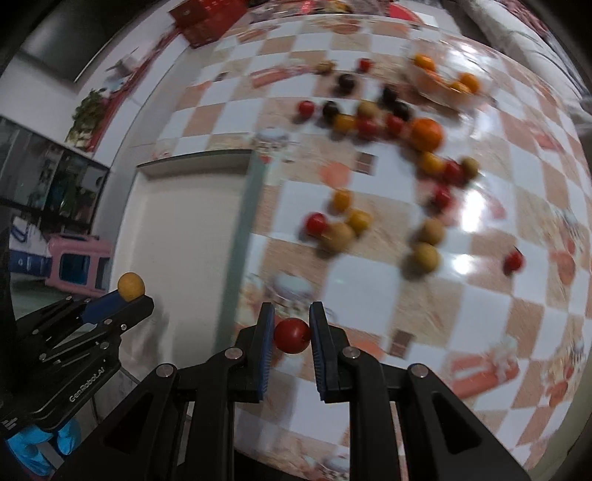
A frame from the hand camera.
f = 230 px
**I'm wondering how far the spot at (117, 242) is from the spot at (266, 115).
A: 419 mm
B: 272 mm**
B: 272 mm

**the spot at (266, 115) vs the spot at (296, 398), which is further away
A: the spot at (266, 115)
B: the spot at (296, 398)**
A: the spot at (266, 115)

**Can you tell how far the spot at (398, 311) is from the camera?
A: 811 mm
B: 384 mm
C: 182 mm**
C: 182 mm

**How far away from the viewer does the spot at (300, 113) sit?
A: 229 mm
B: 797 mm
C: 428 mm
D: 1486 mm**
A: 229 mm

**Need to know the nearer one: the spot at (314, 295) or the spot at (117, 242).
A: the spot at (314, 295)
B: the spot at (117, 242)**
A: the spot at (314, 295)

**How far is the spot at (308, 413) from where the picture was taken?
A: 20 mm
B: 187 mm
C: 89 mm
D: 43 mm**
B: 187 mm

